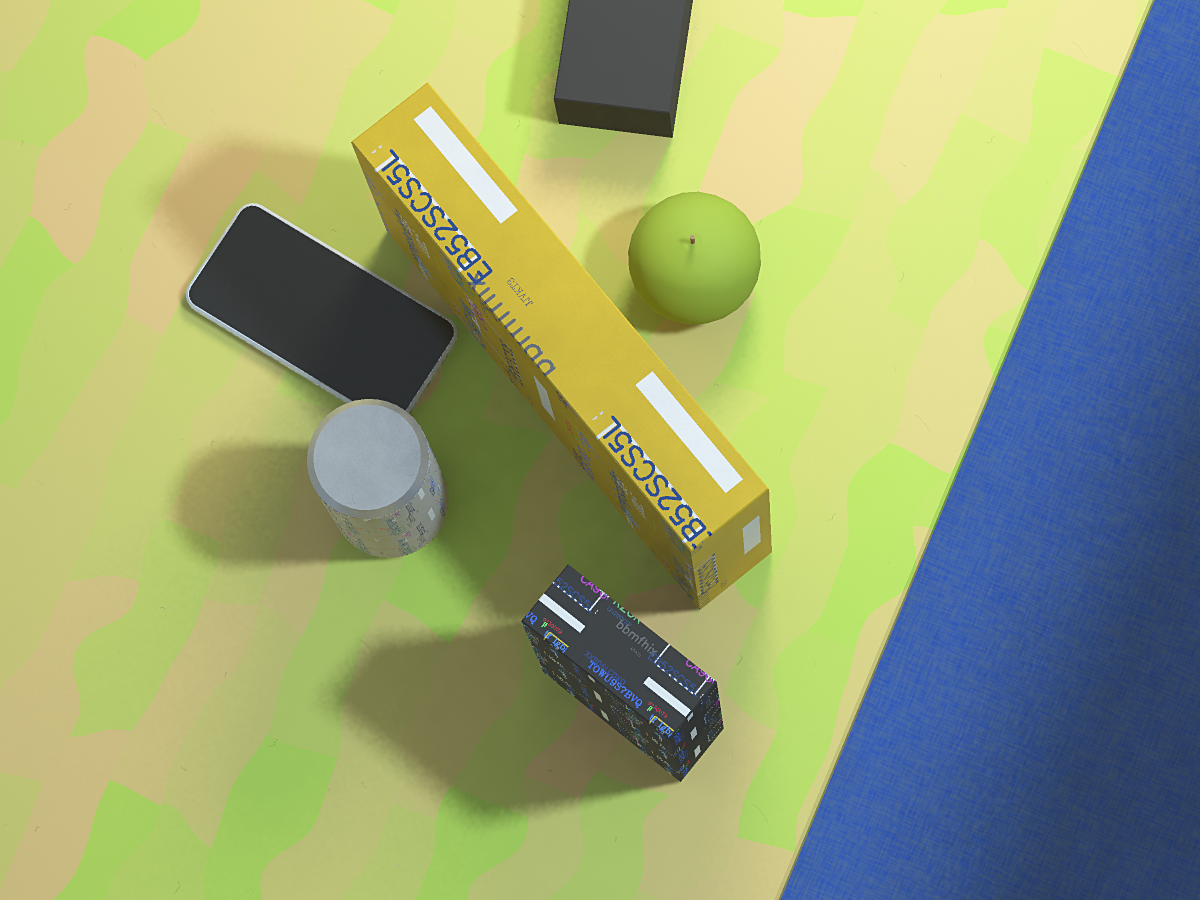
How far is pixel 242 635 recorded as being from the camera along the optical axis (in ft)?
7.00

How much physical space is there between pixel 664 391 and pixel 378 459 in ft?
0.55

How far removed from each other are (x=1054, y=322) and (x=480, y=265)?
3.523 ft

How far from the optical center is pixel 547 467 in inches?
84.49

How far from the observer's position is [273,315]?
7.103 ft

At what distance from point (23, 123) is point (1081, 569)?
3.464ft

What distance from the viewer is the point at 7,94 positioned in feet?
7.25

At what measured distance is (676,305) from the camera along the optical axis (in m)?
2.11

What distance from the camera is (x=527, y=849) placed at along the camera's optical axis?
6.892 ft

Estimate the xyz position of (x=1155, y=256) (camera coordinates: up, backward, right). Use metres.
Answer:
(0.153, -2.984, 0.439)

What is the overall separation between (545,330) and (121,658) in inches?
13.38

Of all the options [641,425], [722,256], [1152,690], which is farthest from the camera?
[1152,690]

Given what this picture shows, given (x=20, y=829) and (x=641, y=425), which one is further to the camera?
(x=20, y=829)

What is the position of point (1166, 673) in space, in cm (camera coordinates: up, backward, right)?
(-17.2, -291.3, 43.7)

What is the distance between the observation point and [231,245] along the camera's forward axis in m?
2.17

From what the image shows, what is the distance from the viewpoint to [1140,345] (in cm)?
296.9

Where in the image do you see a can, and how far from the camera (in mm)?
(378, 478), 2025 mm
